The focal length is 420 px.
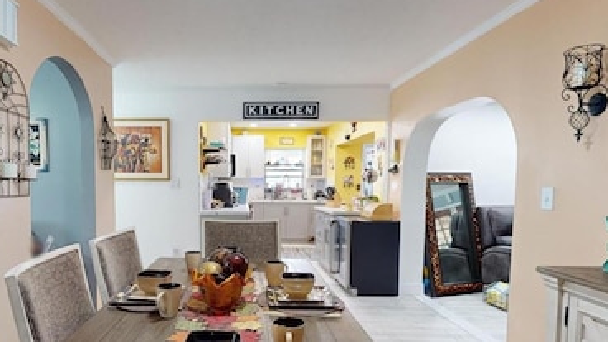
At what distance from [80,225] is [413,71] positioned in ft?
12.0

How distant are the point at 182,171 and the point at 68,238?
1641 millimetres

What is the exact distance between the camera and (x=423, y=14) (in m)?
3.24

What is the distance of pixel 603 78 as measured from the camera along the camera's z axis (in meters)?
2.47

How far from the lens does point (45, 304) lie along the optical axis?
49.1 inches

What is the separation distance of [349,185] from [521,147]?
5.30 m

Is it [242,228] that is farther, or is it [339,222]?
[339,222]

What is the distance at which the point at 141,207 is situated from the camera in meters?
4.97

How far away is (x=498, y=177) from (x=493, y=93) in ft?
8.39

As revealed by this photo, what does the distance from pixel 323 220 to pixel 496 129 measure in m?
2.33

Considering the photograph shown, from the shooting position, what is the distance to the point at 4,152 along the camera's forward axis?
77.3 inches

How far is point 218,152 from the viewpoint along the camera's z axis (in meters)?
6.65

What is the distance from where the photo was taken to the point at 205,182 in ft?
20.0

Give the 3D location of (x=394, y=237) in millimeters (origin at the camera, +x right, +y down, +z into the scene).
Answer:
(921, 745, 4843)

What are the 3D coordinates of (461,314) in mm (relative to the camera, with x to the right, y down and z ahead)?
(1434, 1387, 4271)

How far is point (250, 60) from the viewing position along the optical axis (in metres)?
4.09

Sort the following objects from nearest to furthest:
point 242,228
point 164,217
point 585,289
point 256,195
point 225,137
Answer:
point 585,289
point 242,228
point 164,217
point 225,137
point 256,195

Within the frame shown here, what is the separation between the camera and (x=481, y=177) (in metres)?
5.63

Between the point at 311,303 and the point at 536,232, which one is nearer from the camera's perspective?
the point at 311,303

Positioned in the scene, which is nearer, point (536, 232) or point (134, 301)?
point (134, 301)

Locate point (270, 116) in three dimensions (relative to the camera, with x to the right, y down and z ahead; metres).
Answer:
(-0.47, -0.66, 5.29)

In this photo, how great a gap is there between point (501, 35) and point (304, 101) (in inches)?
98.3

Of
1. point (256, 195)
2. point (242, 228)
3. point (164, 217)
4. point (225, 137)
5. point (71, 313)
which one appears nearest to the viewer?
point (71, 313)
